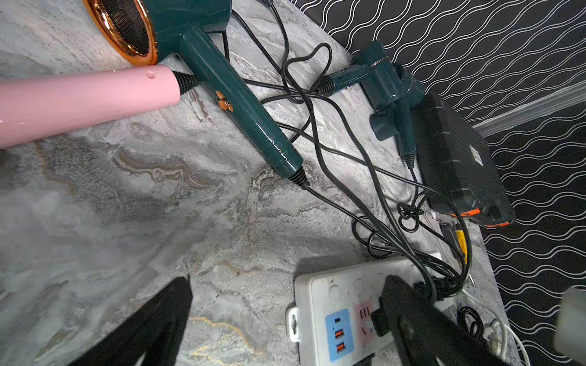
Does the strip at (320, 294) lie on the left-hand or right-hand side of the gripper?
From what I can see, right.
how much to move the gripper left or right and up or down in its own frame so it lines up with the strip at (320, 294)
It's 1.2 in to the right and 3.9 in down in the gripper's frame.
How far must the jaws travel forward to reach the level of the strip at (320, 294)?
Roughly 2.6 in.
